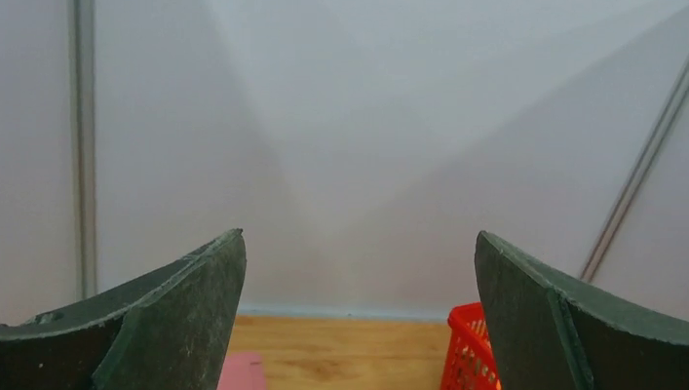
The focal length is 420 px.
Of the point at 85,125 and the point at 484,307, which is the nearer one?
the point at 484,307

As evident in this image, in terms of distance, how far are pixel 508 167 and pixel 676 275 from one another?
0.436 metres

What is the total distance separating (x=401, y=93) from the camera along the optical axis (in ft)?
2.732

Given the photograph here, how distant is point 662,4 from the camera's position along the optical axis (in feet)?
2.762

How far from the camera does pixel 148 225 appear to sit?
86.2cm

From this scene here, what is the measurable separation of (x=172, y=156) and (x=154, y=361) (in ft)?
2.585

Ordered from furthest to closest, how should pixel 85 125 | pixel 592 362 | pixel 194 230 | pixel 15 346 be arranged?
pixel 194 230, pixel 85 125, pixel 592 362, pixel 15 346

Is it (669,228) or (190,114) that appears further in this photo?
(669,228)

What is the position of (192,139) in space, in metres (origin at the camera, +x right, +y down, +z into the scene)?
(-0.286, -0.104, 0.805)

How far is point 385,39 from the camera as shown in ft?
2.568

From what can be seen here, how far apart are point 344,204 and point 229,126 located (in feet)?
0.940

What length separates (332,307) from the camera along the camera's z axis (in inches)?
40.40

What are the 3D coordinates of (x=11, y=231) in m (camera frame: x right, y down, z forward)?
(-0.450, 0.049, 0.584)

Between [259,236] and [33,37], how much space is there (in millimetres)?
510

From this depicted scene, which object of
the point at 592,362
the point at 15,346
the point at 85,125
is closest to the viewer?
the point at 15,346

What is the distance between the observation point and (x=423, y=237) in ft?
3.241

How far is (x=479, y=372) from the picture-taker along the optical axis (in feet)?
2.194

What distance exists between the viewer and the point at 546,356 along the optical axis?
0.295ft

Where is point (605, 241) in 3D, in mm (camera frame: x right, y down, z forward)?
(682, 121, 1066)

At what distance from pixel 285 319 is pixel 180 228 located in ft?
1.008

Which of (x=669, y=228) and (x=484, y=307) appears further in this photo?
(x=669, y=228)

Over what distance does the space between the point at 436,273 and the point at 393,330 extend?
6.77 inches

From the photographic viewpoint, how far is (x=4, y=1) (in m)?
0.506
